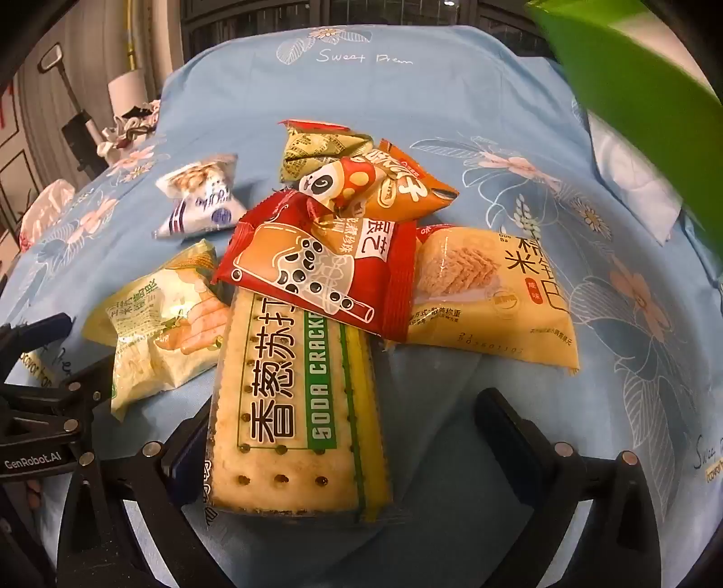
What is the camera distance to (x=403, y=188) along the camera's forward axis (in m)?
0.139

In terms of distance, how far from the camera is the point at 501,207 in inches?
7.52

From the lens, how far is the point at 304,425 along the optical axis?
0.247 ft

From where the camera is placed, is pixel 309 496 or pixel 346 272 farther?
pixel 346 272

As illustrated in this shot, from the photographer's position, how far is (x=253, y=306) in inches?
3.99

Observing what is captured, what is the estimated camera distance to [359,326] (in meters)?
0.094

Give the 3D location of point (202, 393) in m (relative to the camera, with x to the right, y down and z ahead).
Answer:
(-0.067, 0.036, 0.102)

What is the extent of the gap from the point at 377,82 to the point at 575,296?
464 millimetres

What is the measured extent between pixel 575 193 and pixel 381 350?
0.325 metres

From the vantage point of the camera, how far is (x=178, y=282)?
113mm

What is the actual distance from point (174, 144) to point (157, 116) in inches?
11.49

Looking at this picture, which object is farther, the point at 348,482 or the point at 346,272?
the point at 346,272

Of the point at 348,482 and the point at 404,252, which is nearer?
the point at 348,482

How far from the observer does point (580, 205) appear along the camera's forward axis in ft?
0.746

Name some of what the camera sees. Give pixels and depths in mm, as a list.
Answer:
- long soda cracker packet [298,407]: 79 mm
- red packet [316,267]: 100 mm

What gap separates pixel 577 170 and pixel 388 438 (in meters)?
0.520

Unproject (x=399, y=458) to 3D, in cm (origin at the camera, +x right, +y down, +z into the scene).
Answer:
(1.4, 5.3, 8.9)

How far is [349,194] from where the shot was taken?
13.7cm
